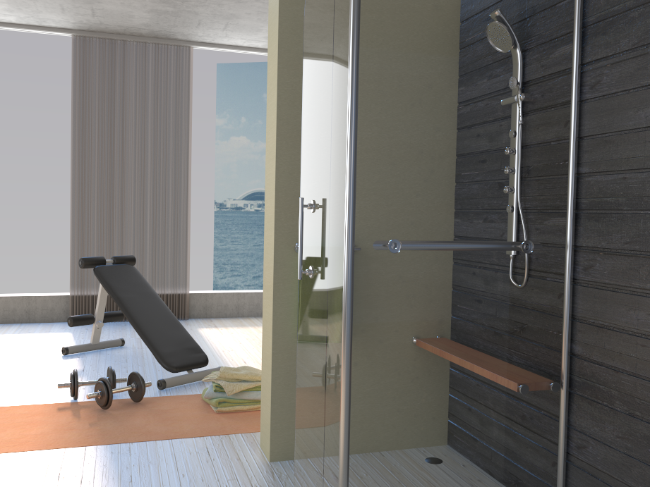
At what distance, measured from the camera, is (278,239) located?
8.98 ft

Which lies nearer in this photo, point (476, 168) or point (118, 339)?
point (476, 168)

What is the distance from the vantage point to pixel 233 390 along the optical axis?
3413 mm

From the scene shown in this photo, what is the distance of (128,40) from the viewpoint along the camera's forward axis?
596cm

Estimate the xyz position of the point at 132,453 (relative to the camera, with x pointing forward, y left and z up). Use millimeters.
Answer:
(2834, 873, -953)

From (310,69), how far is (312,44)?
0.09 metres

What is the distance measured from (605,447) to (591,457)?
85 mm

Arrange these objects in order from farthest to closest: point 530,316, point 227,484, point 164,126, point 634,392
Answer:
point 164,126, point 227,484, point 530,316, point 634,392

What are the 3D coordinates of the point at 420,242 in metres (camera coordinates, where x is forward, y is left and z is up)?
(2.01, -0.31, 0.00)

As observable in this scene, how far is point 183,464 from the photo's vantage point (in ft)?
8.95

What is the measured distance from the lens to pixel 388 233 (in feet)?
6.48

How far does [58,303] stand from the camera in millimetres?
5968

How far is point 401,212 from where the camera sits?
1.99m

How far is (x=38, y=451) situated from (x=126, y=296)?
1627 mm

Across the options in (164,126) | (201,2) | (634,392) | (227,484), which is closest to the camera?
(634,392)

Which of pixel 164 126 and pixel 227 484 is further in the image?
pixel 164 126

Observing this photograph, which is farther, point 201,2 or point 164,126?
point 164,126

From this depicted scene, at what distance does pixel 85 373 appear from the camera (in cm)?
418

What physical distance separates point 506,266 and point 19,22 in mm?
5257

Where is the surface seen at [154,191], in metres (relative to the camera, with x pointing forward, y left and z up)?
(6.11, 1.67, 0.51)

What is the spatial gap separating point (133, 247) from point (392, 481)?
4633 millimetres

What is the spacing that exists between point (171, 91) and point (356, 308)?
15.6 ft

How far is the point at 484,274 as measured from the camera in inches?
82.3
